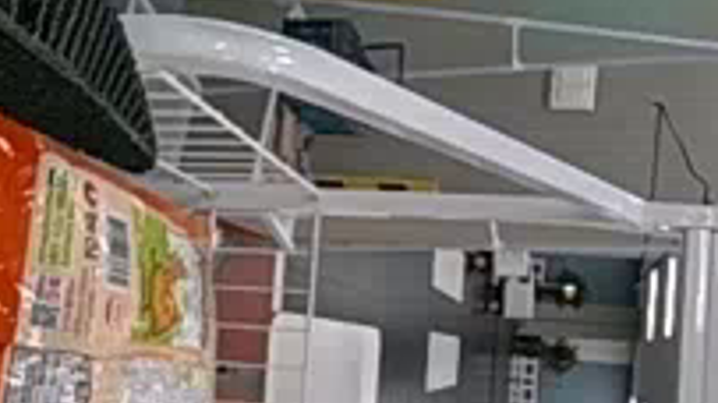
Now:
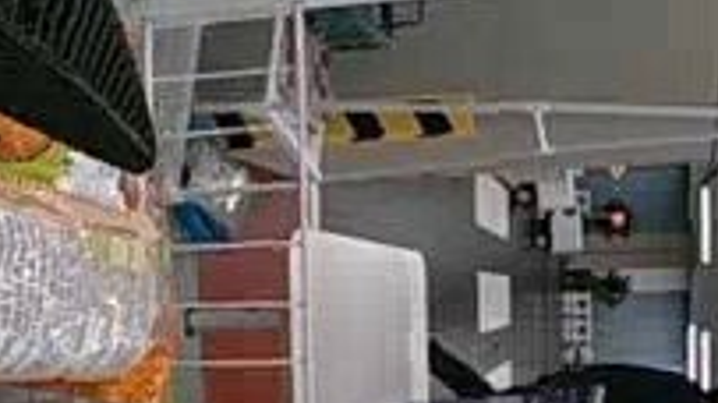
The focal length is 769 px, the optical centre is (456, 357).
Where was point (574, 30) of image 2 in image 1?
[533, 138]
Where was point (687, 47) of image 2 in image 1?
[630, 165]
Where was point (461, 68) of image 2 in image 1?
[429, 160]
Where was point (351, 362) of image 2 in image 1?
out of view
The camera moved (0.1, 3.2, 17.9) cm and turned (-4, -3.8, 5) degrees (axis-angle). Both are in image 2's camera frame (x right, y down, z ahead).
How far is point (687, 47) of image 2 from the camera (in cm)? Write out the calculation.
Match in image 1: (630, 165)
Lens distortion: small
With the camera's turn undone = (630, 165) rotated by (4, 3.8, -5) degrees = (668, 86)
Parallax in y = 86 - 47 = 39 px
Pixels from centre = 86 - 357 = -271 px
Depth = (focal length * move down - pixels from centre * move ahead) / parallax = (769 * 3.2 - (-271) * 17.9) / 39 = (2460.8 - (-4850.9)) / 39 = 7311.7 / 39 = 187.5 cm
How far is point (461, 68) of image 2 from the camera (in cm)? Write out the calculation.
Match in image 1: (429, 160)
Lens distortion: small
With the camera's turn undone = (429, 160) rotated by (4, 3.8, -5) degrees = (460, 103)
Parallax in y = 103 - 68 = 35 px
Pixels from centre = 103 - 357 = -254 px
Depth = (focal length * move down - pixels from centre * move ahead) / parallax = (769 * 3.2 - (-254) * 17.9) / 35 = (2460.8 - (-4546.6)) / 35 = 7007.4 / 35 = 200.2 cm
